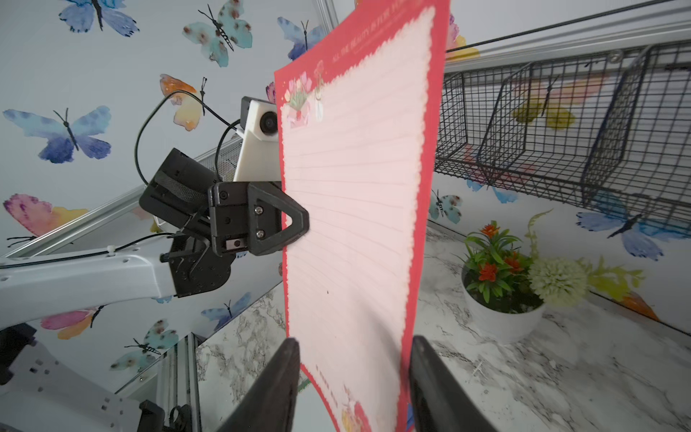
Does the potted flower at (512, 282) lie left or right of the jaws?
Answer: Right, judging by the image.
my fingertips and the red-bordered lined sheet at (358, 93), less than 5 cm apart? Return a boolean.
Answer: false
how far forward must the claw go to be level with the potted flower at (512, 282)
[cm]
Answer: About 23 cm.
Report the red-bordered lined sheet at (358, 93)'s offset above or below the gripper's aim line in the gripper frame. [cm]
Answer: It's 8 cm up.
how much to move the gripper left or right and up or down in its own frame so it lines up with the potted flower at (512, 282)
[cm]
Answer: It's 25 cm right and 16 cm down.
